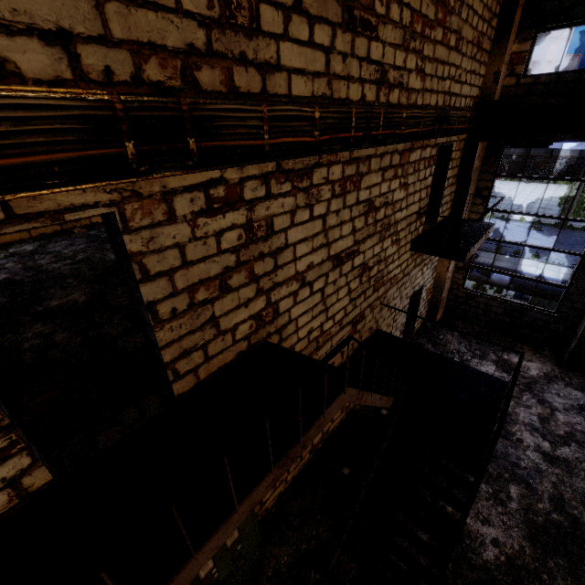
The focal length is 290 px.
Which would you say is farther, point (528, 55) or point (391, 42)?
point (528, 55)

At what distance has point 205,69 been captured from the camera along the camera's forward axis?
2.55m

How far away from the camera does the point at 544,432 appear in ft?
24.7

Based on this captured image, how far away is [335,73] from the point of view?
377 centimetres

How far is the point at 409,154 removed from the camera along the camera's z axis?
613 centimetres

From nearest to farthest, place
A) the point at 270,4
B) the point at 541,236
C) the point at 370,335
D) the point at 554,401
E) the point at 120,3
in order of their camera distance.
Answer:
the point at 120,3, the point at 270,4, the point at 370,335, the point at 554,401, the point at 541,236

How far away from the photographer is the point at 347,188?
15.7 feet

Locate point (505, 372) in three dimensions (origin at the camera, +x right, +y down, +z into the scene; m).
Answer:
(6.81, 2.56, 9.37)

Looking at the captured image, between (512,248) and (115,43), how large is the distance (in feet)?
77.0

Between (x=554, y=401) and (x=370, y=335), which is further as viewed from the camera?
(x=554, y=401)

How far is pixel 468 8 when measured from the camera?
610 cm

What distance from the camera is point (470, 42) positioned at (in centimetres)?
671

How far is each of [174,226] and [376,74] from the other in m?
3.93

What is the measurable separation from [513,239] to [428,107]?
19.6 m

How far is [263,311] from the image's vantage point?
414 centimetres

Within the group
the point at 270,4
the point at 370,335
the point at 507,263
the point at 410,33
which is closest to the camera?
the point at 270,4

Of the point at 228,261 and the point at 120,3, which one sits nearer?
the point at 120,3

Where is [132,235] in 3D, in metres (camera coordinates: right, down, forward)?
(-1.38, -0.49, 2.52)

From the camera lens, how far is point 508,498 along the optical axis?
20.5 feet

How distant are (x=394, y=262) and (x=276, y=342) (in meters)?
4.25

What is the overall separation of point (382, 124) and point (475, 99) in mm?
5672

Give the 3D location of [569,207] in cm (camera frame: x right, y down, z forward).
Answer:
(2035, -620, 2145)

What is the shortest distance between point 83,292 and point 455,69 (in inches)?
367
